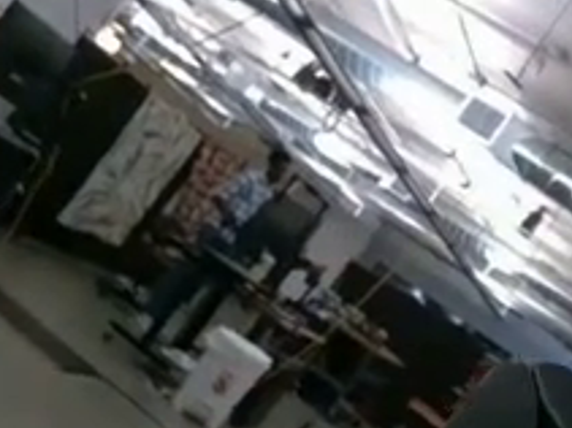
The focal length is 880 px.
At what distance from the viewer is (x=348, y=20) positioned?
18.961 ft

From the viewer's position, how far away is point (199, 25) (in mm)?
5854

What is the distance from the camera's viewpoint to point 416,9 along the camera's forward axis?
526.1cm

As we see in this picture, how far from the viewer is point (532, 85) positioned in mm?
5029

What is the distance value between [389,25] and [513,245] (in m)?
1.585

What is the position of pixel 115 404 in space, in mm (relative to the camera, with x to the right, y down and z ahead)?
(-904, 1050, 5019)

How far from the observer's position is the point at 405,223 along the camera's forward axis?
18.336 ft

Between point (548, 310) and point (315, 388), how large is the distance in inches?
62.50

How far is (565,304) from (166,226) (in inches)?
105.23

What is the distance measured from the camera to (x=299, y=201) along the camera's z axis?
230.40 inches

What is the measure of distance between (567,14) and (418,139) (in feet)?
5.378

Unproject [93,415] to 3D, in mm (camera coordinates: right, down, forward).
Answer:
(-950, 1032, 4687)

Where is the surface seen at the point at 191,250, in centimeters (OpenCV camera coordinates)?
(-59.5, 24.8, 604.2)

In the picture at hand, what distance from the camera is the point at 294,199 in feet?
19.228

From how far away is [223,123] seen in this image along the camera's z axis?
6025mm

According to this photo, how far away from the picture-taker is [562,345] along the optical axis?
5204 mm

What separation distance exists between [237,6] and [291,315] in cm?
201.3
